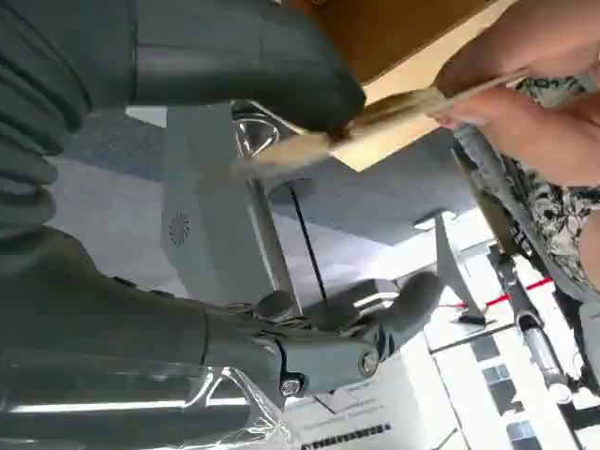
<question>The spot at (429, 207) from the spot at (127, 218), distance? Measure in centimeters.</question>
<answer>235.4 cm.</answer>
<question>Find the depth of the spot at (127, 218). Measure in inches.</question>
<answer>82.0 in.</answer>
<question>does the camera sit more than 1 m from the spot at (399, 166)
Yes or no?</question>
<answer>Yes.</answer>
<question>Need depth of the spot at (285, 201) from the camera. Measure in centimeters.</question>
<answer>243.6 cm.</answer>
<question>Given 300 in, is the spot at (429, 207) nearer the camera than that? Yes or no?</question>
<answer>Yes.</answer>
